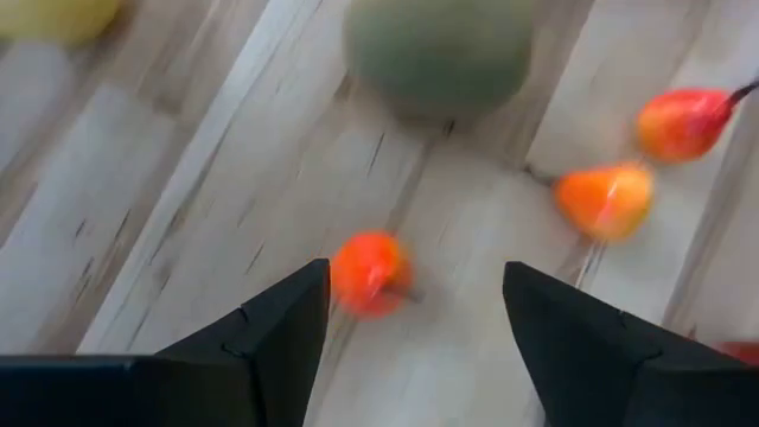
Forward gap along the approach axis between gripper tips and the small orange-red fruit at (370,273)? About 2.1 cm along the axis.
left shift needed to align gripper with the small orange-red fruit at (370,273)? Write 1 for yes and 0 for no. 1
